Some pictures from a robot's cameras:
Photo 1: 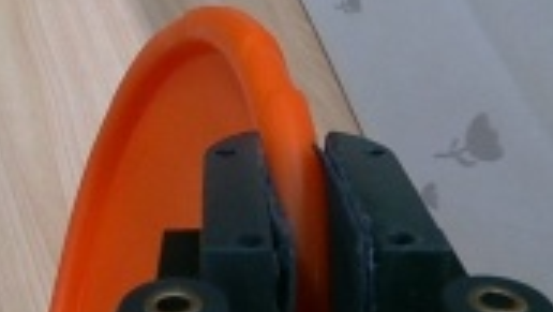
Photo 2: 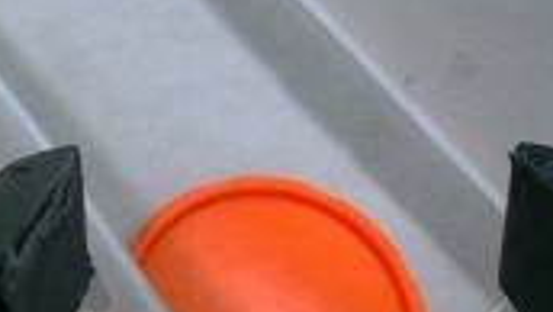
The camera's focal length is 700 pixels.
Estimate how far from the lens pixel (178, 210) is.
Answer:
approximately 34.4 cm
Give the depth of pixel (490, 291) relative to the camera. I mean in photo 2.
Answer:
approximately 39.4 cm
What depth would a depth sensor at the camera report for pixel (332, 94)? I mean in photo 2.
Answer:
approximately 42.9 cm
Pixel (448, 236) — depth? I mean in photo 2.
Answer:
approximately 40.3 cm
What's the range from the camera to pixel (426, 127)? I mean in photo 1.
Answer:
approximately 29.3 cm
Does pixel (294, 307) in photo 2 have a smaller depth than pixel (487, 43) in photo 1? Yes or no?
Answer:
no
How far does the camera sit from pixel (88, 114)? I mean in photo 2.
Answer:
approximately 37.4 cm
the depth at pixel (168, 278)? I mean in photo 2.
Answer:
approximately 33.5 cm
